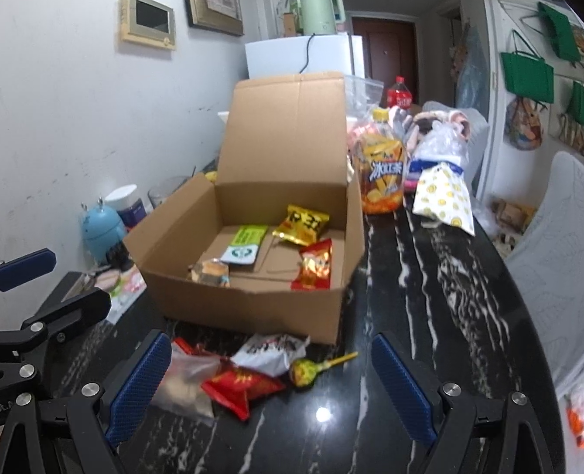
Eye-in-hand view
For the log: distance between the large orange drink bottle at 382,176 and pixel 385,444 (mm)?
418
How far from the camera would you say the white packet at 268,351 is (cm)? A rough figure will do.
23
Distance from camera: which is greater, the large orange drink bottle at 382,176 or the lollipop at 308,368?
large orange drink bottle
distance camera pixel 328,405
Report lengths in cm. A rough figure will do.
22
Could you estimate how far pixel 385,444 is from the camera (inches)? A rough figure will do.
7
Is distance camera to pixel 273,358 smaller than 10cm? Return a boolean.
false
